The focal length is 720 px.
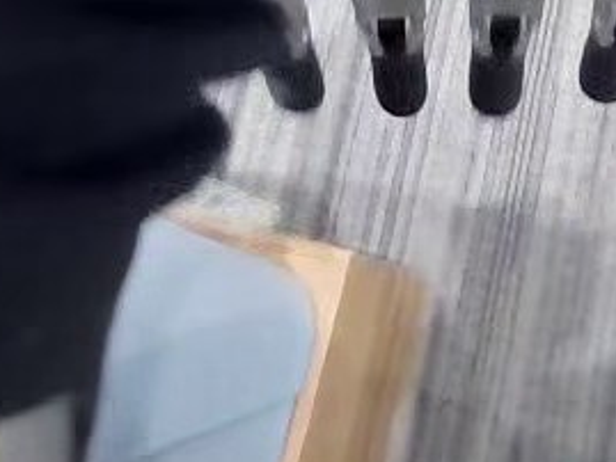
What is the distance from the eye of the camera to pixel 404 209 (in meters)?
0.619

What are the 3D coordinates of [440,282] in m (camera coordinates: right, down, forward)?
(0.112, 0.043, 0.604)

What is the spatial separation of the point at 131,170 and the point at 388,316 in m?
0.456

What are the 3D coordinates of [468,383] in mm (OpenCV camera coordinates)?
(132, 124, 590)

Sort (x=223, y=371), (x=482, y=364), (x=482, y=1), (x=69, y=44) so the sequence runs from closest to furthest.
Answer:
(x=69, y=44) < (x=482, y=1) < (x=223, y=371) < (x=482, y=364)

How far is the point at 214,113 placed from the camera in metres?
0.081

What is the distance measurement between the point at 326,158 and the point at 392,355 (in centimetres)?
19.2

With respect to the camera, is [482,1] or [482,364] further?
[482,364]

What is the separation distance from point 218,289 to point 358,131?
34.8 cm

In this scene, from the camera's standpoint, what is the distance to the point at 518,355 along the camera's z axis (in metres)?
0.577

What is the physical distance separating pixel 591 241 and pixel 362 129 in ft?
0.718

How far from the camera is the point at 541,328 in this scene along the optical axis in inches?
22.50

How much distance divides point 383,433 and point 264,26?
1.741 ft

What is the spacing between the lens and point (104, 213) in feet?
0.247

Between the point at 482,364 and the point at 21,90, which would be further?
the point at 482,364

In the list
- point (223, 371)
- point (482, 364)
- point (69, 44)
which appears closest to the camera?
point (69, 44)

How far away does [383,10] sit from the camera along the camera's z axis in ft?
0.493

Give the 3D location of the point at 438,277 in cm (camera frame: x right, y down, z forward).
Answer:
(11.0, 3.9, 60.5)

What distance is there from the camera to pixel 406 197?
2.032 feet

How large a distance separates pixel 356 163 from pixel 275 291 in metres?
0.283

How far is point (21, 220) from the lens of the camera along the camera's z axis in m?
0.070

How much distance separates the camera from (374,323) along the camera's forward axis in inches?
19.47

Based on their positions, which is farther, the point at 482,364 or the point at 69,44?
the point at 482,364
